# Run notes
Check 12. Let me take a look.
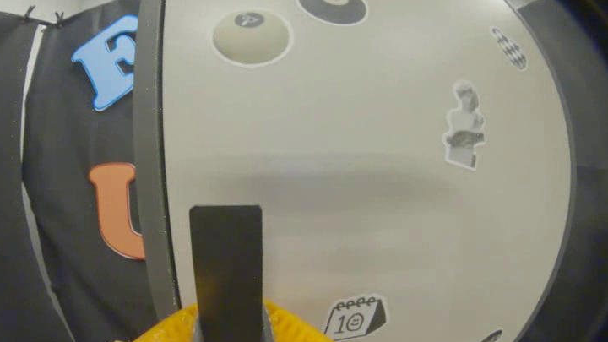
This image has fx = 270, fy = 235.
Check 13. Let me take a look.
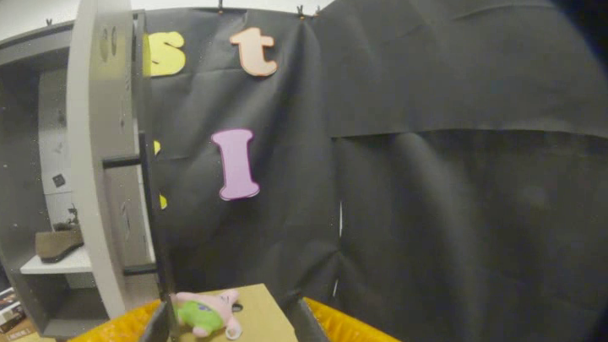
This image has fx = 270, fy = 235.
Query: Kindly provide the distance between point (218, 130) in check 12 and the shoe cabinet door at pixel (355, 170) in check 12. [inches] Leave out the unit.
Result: 3.0
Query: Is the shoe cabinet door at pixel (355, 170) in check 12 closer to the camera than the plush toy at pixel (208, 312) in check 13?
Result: Yes
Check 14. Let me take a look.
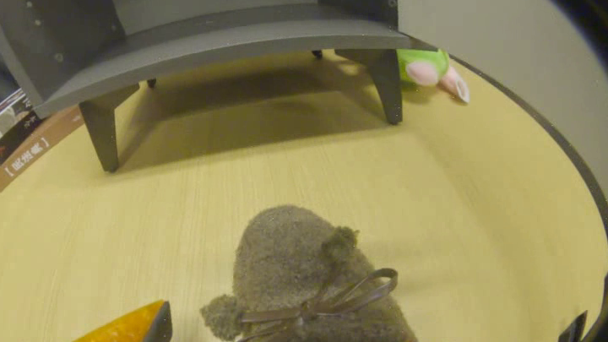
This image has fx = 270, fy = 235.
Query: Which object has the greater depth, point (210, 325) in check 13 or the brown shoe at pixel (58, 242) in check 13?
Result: point (210, 325) in check 13
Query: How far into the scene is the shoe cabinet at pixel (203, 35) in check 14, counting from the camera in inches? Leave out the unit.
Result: 10.1
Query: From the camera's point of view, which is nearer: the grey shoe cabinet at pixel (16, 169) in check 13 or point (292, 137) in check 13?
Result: grey shoe cabinet at pixel (16, 169) in check 13
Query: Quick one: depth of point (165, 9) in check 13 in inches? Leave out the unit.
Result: 36.8
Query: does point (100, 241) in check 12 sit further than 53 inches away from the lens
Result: No
